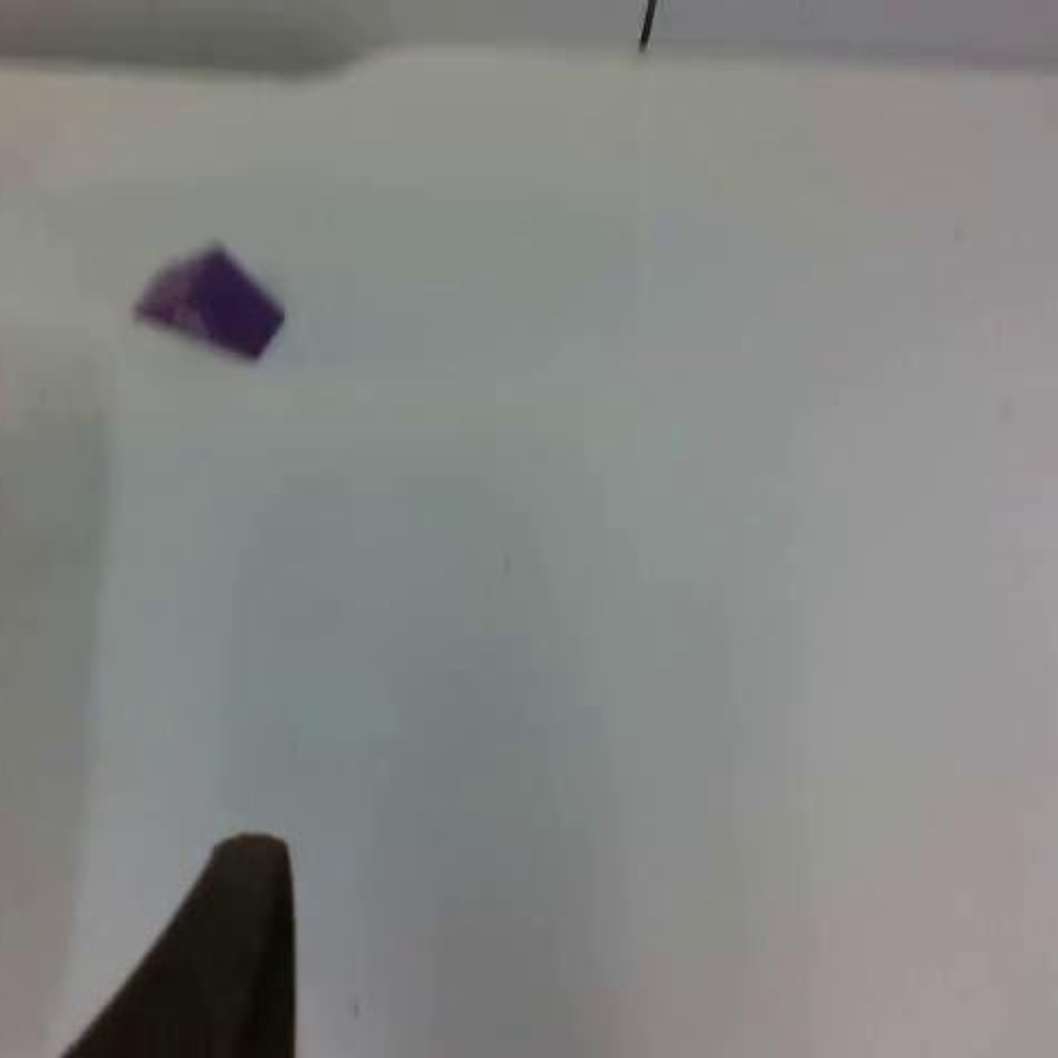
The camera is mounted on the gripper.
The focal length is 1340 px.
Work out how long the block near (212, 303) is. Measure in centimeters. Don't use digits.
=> Six centimetres
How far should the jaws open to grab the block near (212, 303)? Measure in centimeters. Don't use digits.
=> Four centimetres
